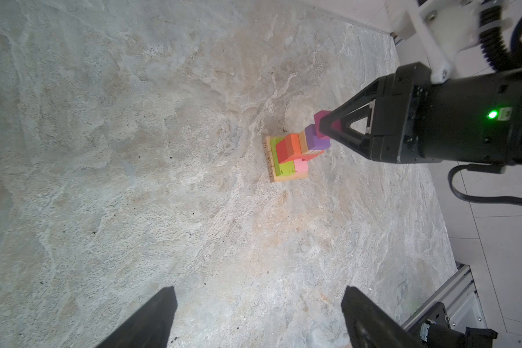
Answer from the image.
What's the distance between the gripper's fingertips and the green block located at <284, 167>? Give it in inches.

9.9

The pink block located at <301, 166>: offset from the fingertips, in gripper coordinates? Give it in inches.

right: 3.0, then down: 1.4, then forward: 10.0

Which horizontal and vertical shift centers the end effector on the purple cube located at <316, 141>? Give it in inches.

right: 3.3, then up: 0.7

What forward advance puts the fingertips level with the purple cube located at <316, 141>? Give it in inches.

8.1

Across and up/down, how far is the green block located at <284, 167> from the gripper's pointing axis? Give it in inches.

right: 1.8, then down: 1.3

